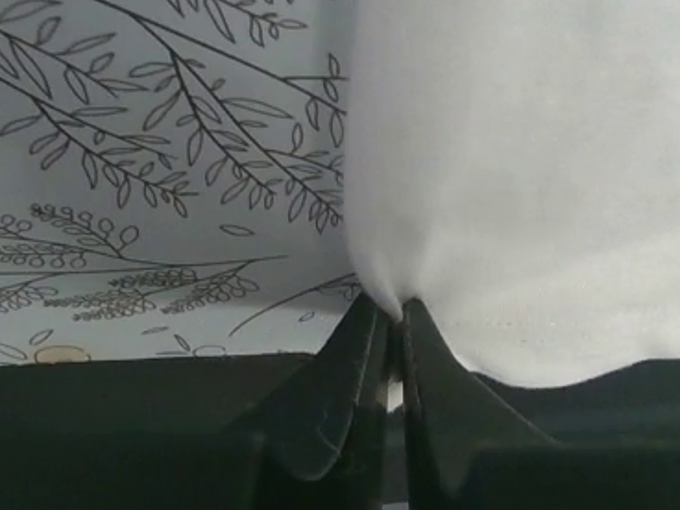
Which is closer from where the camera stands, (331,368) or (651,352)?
(331,368)

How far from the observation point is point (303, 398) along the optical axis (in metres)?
0.090

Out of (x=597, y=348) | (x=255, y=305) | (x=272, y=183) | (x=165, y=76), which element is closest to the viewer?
(x=165, y=76)

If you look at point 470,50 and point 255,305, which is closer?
point 470,50

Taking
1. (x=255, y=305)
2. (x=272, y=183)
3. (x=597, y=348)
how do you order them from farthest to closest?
(x=597, y=348) > (x=255, y=305) > (x=272, y=183)

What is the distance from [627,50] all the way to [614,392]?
143 millimetres

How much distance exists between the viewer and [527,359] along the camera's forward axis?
17.0 cm

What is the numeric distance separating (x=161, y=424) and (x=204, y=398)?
0.018 m

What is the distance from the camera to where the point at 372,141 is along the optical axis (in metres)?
0.109

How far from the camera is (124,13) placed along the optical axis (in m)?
0.087

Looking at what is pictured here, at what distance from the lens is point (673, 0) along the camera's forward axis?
9.2 cm

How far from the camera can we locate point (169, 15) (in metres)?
0.088

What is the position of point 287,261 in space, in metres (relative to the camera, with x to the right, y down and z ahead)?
(-0.009, 0.001, 0.135)

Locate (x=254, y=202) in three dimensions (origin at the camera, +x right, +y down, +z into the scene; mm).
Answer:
(-14, -9, 119)

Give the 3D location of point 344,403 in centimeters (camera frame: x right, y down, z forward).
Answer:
(0.1, 1.8, 8.8)

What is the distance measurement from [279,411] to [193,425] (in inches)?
4.50

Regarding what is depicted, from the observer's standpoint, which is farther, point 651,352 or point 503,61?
point 651,352

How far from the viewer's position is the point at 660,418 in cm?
24.0

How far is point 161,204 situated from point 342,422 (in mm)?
53

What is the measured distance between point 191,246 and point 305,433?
5.7cm

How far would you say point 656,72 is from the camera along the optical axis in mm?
102

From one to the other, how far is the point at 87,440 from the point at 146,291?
105 millimetres

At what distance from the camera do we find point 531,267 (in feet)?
0.465
